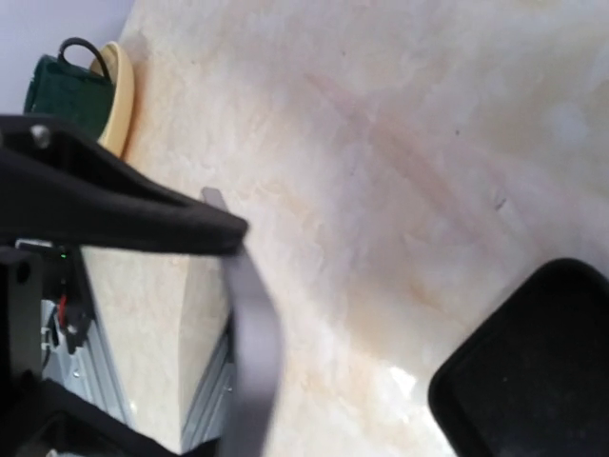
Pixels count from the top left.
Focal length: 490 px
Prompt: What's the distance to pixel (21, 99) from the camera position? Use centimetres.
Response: 60.2 centimetres

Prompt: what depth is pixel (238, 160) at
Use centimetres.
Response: 31.0 centimetres

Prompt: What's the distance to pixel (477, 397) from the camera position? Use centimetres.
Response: 16.0 centimetres

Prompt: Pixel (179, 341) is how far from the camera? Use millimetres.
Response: 331 millimetres

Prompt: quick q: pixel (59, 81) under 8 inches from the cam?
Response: No

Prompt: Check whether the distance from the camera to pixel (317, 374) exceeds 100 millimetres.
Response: Yes

